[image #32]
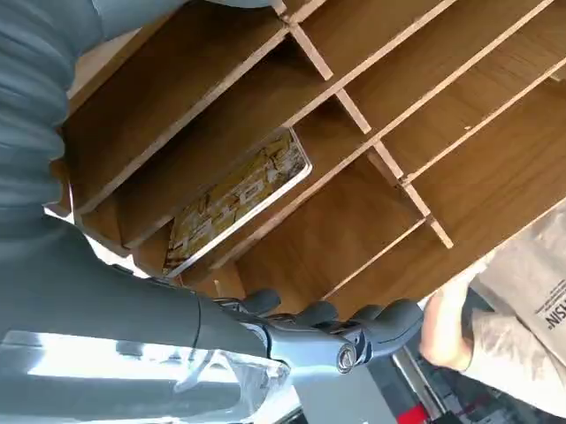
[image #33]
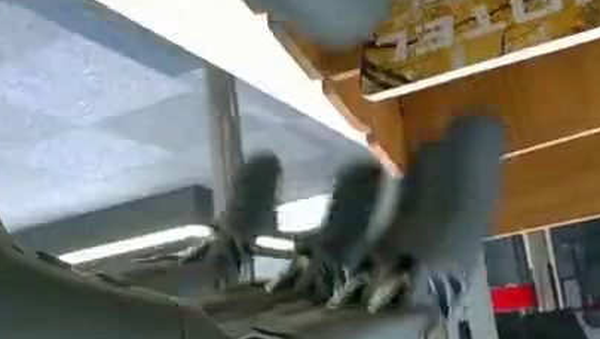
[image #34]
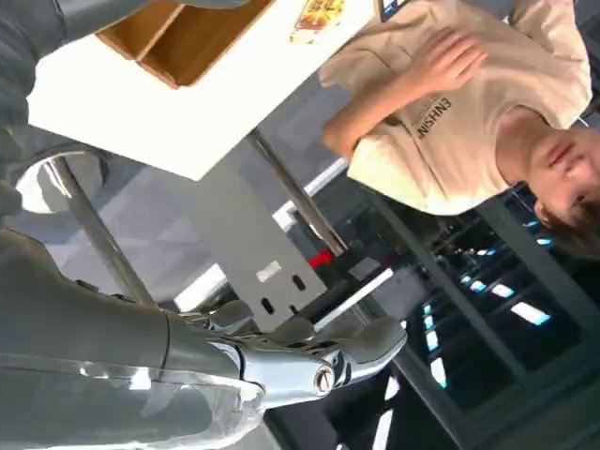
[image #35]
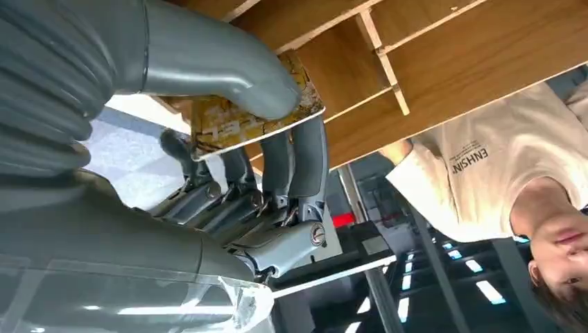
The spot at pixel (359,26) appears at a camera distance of 16 centimeters.
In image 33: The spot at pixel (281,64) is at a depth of 40 centimeters.
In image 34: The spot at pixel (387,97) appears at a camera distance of 74 centimeters.
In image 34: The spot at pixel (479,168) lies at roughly 78 centimeters from the camera.
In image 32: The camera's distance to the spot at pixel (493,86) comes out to 15 centimeters.
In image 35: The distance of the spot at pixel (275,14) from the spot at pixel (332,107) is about 6 centimeters.
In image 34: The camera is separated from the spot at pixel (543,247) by 296 centimeters.
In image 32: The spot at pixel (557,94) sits 18 centimeters from the camera.
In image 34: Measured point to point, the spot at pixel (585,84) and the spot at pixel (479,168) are 27 centimeters apart.
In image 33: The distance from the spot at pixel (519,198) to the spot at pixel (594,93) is 5 centimeters.
